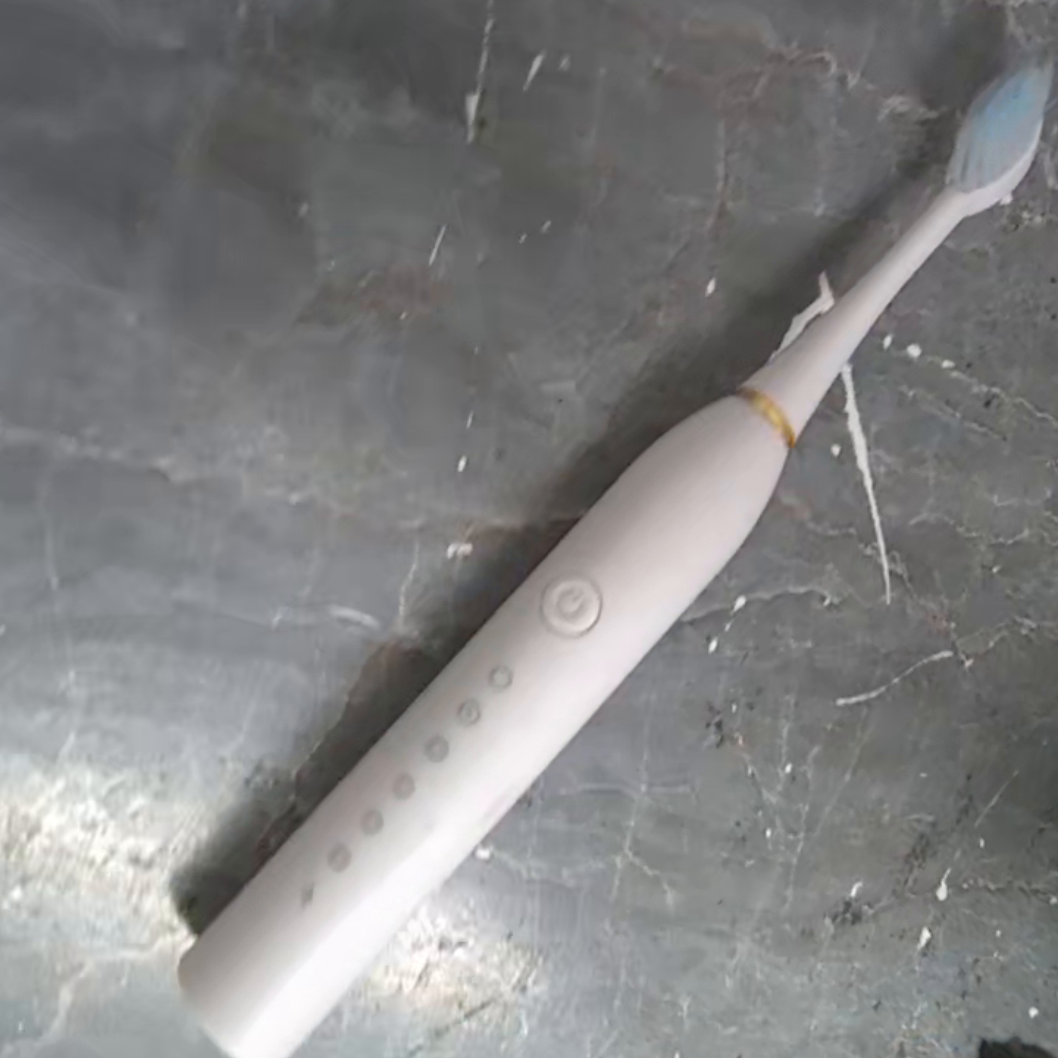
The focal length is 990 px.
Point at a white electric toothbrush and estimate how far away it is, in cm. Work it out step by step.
Position in the image: (310, 922)
Edges: (211, 1035), (1045, 102)
Apparent size = √((1045 - 211)² + (1035 - 102)²) = 1251 px
Actual size ≈ 20.7 cm
Distance = focal length × actual size / apparent size = 990 × 20.7 / 1251 = 16.4 cm
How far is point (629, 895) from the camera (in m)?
0.213
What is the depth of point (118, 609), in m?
0.160
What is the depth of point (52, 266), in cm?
14.4
